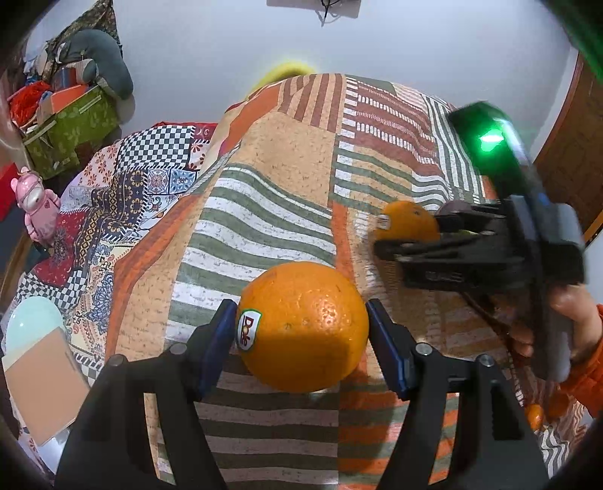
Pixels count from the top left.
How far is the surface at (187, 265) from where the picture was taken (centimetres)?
about 13 centimetres

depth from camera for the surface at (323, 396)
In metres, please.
about 0.13 metres

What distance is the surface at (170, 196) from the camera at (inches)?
about 19 inches

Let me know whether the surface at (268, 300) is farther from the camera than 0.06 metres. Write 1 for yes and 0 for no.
1

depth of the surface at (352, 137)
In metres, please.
about 0.29 metres

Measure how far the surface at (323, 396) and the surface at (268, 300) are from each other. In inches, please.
about 3 inches

